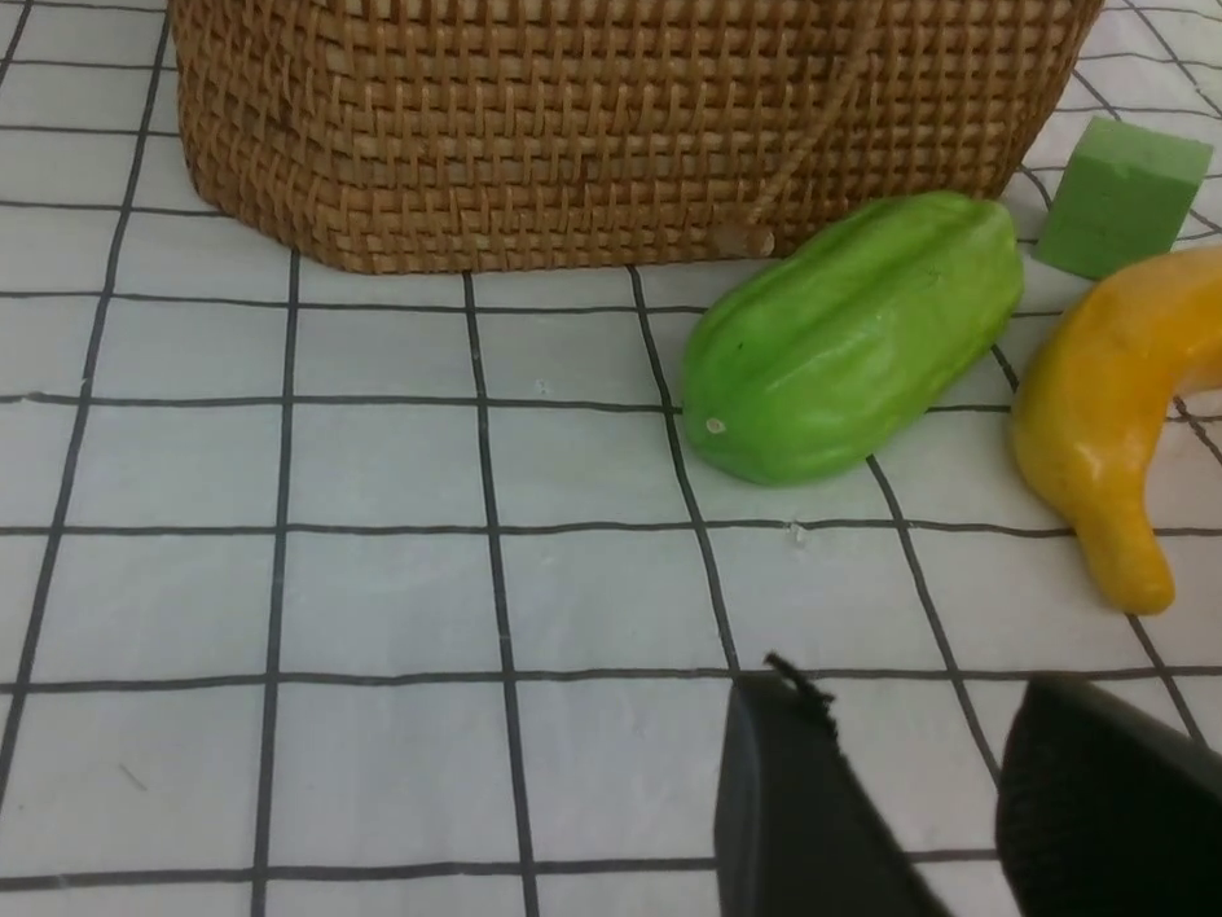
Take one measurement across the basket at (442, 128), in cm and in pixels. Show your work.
Actual size ≈ 24.4 cm
Opposite edges: (181, 128), (1040, 128)
Apparent size = 1040 - 181 = 859 px
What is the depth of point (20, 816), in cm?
21.0
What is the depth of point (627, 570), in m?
0.260
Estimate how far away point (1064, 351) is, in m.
0.288
